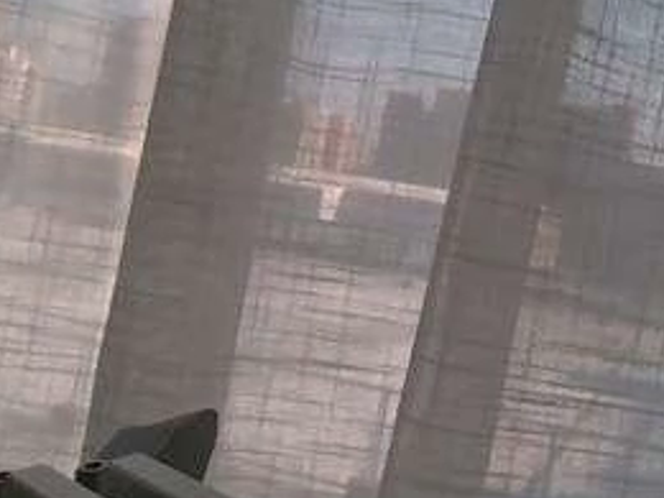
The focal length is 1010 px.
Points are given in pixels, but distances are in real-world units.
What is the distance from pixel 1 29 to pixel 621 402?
1.119 feet

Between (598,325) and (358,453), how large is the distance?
12.6 centimetres

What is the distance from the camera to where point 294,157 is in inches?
17.96

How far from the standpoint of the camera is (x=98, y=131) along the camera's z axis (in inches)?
19.81

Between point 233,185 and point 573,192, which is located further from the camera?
point 233,185

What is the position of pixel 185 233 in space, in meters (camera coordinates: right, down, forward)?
(-0.061, -0.007, 0.431)

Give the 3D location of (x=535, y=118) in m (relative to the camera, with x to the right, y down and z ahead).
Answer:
(0.074, -0.048, 0.362)

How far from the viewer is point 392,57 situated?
44.8 centimetres

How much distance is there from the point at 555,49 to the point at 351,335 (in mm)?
160

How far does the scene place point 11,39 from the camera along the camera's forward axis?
50.3cm

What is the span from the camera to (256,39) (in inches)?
17.16

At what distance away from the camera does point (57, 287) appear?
50.1 cm

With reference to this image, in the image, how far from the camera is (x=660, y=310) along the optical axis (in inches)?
15.14

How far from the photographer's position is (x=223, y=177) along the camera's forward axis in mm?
437

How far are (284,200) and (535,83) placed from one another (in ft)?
0.462

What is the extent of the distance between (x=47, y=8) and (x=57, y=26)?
1.0 cm

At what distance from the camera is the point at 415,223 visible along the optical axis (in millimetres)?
444

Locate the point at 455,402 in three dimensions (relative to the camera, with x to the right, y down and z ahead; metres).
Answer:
(0.045, 0.055, 0.367)

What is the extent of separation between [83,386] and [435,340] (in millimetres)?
210
